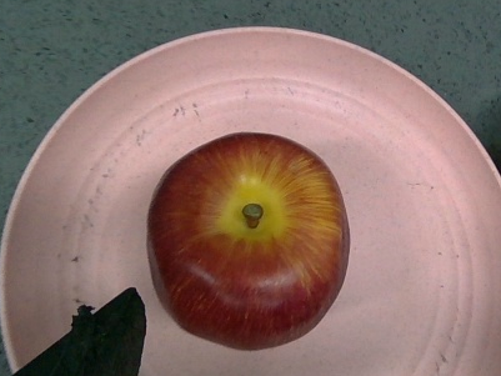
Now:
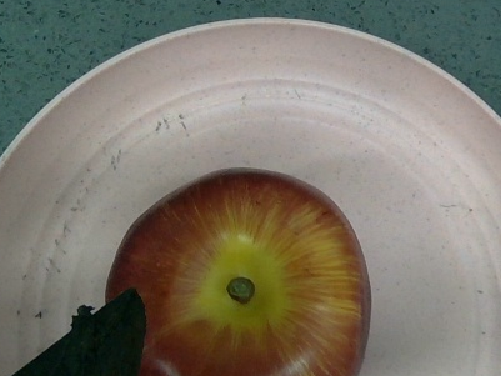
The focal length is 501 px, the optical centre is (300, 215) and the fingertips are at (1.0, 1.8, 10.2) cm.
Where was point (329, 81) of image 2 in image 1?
[317, 81]
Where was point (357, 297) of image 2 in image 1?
[340, 224]
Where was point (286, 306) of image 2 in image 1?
[287, 224]
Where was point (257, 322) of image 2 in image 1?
[264, 236]
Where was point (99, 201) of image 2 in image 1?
[126, 170]
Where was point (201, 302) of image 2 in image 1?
[222, 222]
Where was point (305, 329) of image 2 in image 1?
[301, 240]
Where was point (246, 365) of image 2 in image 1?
[257, 265]
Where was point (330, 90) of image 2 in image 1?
[318, 88]
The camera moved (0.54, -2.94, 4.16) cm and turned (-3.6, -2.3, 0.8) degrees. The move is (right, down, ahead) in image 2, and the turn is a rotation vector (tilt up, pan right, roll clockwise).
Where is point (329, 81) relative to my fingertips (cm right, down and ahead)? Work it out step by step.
Match in image 1: (317, 81)
Lens distortion: small
With the camera's turn undone = (317, 81) rotated by (3.6, 2.3, -0.8) degrees = (336, 46)
Shift in y = 46 - 81 = -35 px
Pixels from centre = 46 - 215 = -169 px
Depth = (focal length * move down - pixels from centre * move ahead) / shift = (501 * (-2.94) - (-169) * 4.16) / (-35) = (-1472.94 - (-703.04)) / (-35) = -769.9 / (-35) = 22.0 cm
Right of the camera = (x - centre x) * depth / focal length = (329 - 300) * 22.0 / 501 = 1.3 cm
Down from the camera = (y - centre y) * depth / focal length = (81 - 215) * 22.0 / 501 = -5.9 cm
Offset = (right, down, depth) - fingertips = (1.3, -5.9, 22.0) - (1.0, 1.8, 10.2) = (0.3, -7.7, 11.8) cm
If I closed now, would that point be between the fingertips? no
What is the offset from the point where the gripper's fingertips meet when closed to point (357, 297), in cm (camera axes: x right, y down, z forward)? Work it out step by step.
Match in image 1: (340, 224)
Lens distortion: small
With the camera's turn undone = (340, 224) rotated by (3.6, 2.3, -0.8) degrees = (360, 192)
Shift in y = 192 - 297 = -105 px
Pixels from centre = 192 - 215 = -23 px
Depth = (focal length * move down - pixels from centre * move ahead) / shift = (501 * (-2.94) - (-23) * 4.16) / (-105) = (-1472.94 - (-95.68)) / (-105) = -1377.26 / (-105) = 13.1 cm
Right of the camera = (x - centre x) * depth / focal length = (357 - 300) * 13.1 / 501 = 1.5 cm
Down from the camera = (y - centre y) * depth / focal length = (297 - 215) * 13.1 / 501 = 2.1 cm
Offset = (right, down, depth) - fingertips = (1.5, 2.1, 13.1) - (1.0, 1.8, 10.2) = (0.5, 0.3, 2.9) cm
If I closed now, would that point be between the fingertips? no
